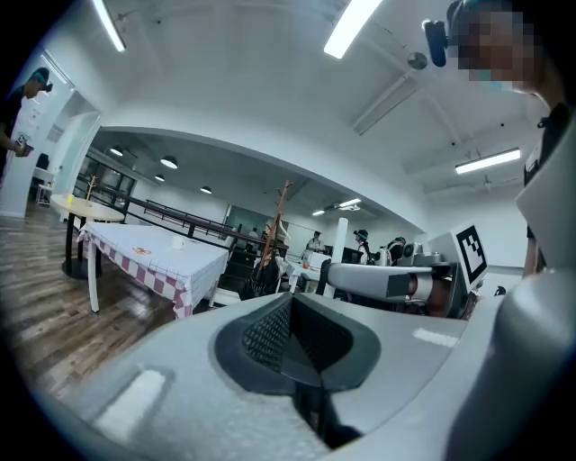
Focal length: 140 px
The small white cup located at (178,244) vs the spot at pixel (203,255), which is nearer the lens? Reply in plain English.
Comparing the small white cup located at (178,244) and the spot at pixel (203,255), the smaller distance from the camera belongs to the small white cup located at (178,244).
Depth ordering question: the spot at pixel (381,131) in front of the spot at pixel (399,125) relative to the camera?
no
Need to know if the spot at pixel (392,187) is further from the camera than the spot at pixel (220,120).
yes
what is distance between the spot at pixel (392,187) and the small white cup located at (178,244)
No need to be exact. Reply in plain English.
The spot at pixel (392,187) and the small white cup located at (178,244) sit about 348 centimetres from each other.
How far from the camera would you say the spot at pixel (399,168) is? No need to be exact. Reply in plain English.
The distance between the lens and the spot at pixel (399,168) is 244 centimetres.
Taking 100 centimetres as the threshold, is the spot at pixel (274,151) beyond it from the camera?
yes
